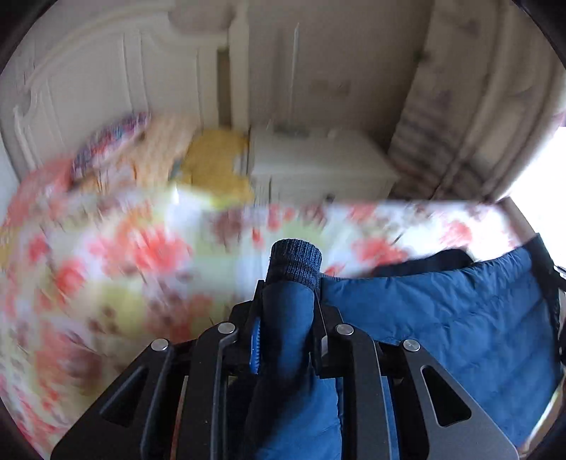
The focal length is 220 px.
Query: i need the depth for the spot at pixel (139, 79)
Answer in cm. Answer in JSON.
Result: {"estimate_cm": 56.3}
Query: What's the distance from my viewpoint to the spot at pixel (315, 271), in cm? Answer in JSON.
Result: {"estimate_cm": 10.9}
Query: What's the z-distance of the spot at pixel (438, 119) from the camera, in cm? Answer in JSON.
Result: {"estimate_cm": 55.9}
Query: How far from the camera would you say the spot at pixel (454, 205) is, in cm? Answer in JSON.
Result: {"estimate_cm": 37.2}
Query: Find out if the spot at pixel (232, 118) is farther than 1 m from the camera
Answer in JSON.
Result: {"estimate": false}
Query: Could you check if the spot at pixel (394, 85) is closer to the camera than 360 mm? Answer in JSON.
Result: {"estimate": false}
